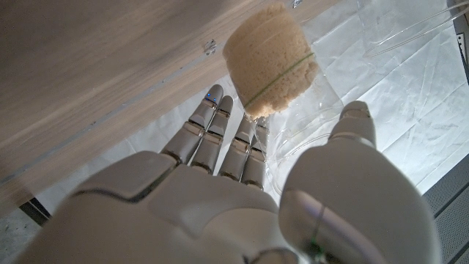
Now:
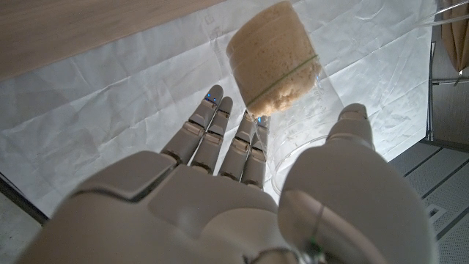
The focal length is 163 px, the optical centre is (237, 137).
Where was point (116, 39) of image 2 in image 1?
[159, 116]
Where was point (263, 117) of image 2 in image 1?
moved
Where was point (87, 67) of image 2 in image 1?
[138, 142]
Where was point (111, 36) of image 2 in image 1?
[156, 116]
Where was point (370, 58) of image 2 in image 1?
[392, 76]
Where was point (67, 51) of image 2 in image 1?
[125, 136]
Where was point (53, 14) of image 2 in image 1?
[123, 123]
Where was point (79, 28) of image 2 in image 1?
[137, 121]
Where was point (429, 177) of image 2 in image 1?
out of view
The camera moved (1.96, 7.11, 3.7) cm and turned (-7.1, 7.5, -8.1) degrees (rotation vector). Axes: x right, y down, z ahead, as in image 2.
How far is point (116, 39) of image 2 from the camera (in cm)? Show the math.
Same point in image 1: (159, 116)
Lens distortion: small, but non-square pixels can throw off triangulation
Depth ≈ 39.4 cm
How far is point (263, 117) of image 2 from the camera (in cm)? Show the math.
Same point in image 1: it moved, so can't triangulate
Depth ≈ 11.4 cm
